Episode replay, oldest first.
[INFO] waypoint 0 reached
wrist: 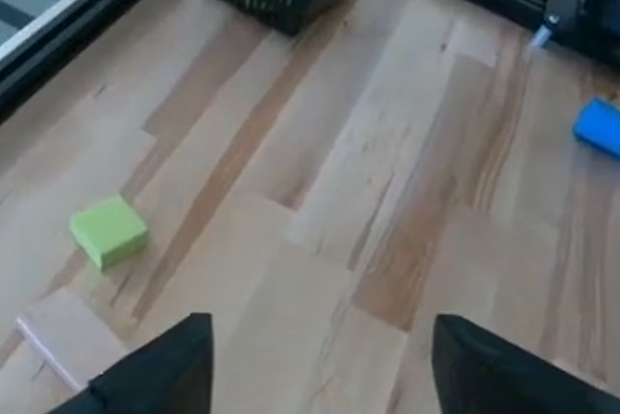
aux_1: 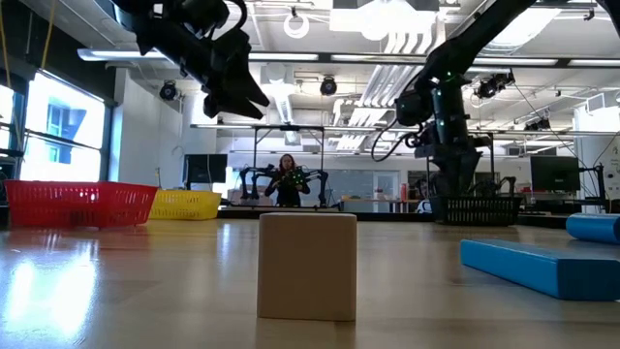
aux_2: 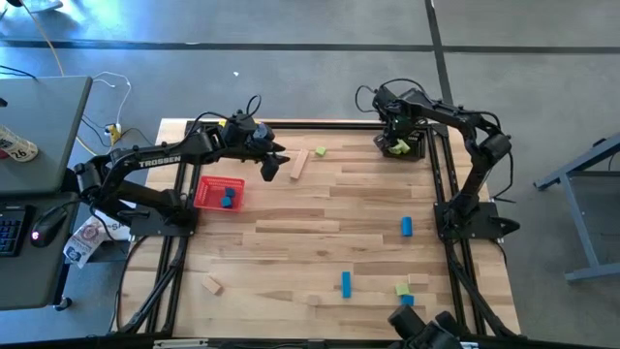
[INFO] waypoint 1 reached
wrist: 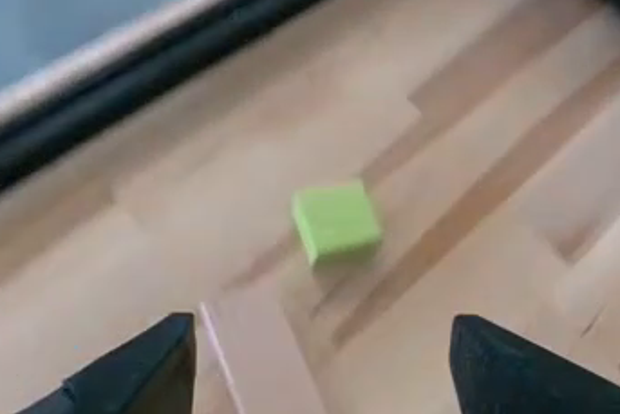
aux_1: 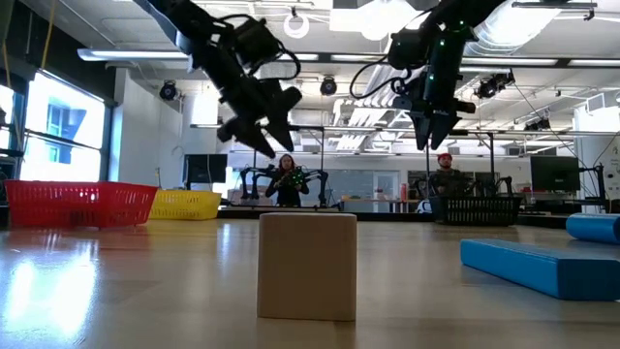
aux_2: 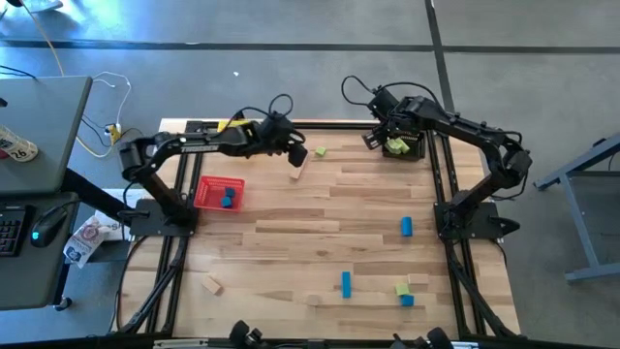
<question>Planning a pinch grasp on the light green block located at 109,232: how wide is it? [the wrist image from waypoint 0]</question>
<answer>3.5 cm wide.</answer>
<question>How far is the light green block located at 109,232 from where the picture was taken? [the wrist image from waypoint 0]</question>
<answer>Approximately 31.7 cm.</answer>
